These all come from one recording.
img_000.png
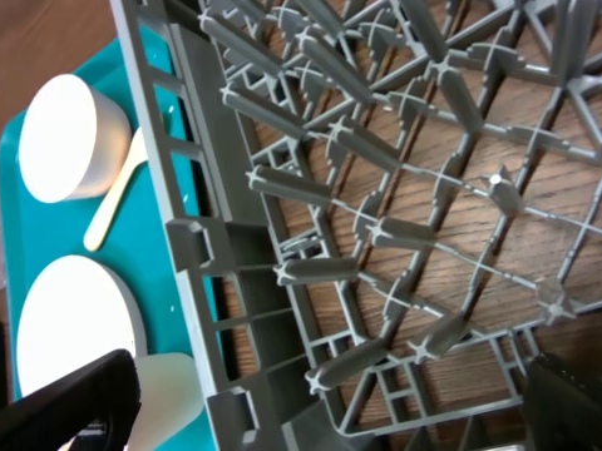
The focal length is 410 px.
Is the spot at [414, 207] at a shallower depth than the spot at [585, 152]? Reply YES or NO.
NO.
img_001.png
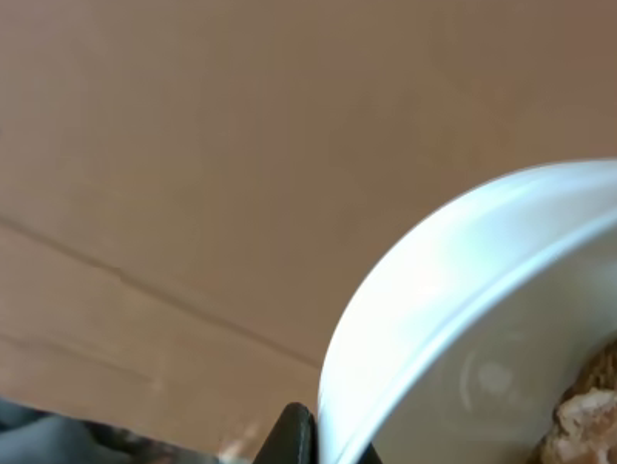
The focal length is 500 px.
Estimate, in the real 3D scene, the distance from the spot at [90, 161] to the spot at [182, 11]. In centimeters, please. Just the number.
9.8
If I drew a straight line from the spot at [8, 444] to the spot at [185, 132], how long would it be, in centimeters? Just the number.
117.5
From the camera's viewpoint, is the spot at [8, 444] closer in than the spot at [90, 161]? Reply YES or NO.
NO.
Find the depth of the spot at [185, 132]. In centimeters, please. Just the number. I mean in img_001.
29.7
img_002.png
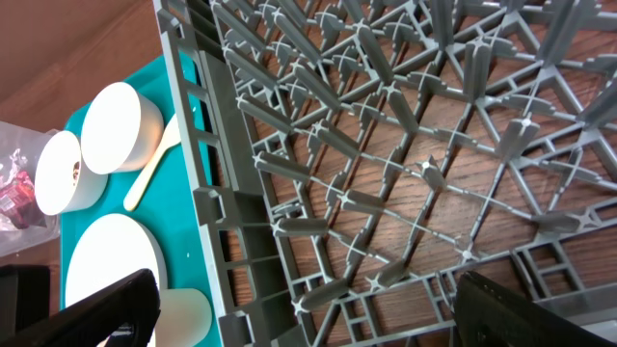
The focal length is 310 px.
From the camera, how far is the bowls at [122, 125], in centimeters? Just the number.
38.8
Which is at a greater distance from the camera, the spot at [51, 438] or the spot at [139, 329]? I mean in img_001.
spot at [51, 438]
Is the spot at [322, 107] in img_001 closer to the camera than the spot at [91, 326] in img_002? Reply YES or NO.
NO.
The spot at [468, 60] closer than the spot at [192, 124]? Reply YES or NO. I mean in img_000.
YES.
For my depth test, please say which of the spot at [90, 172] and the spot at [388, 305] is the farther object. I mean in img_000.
spot at [90, 172]
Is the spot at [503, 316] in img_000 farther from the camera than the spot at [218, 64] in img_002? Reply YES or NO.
NO.
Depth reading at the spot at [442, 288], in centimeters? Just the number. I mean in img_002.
22.0
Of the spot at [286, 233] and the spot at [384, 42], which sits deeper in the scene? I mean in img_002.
spot at [384, 42]
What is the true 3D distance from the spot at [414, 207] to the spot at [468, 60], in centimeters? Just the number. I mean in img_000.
9.3
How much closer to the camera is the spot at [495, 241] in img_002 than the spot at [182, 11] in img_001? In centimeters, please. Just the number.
3.5
